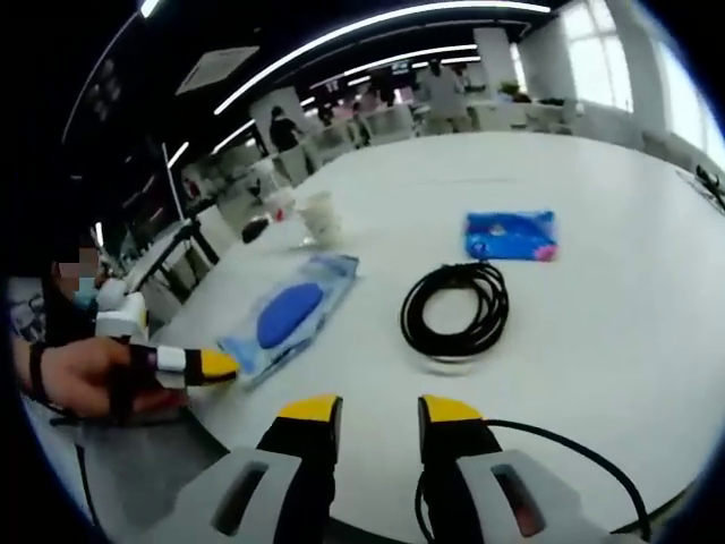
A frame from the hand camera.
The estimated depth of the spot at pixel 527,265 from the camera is 24.6 centimetres.
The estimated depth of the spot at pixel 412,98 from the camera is 237.8 centimetres.
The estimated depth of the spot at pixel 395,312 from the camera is 26.0 centimetres.
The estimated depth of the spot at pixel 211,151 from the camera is 350.7 centimetres.
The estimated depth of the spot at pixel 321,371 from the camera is 23.1 centimetres.
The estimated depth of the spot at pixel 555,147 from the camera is 52.3 centimetres.
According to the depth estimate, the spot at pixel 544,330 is 18.3 centimetres from the camera.
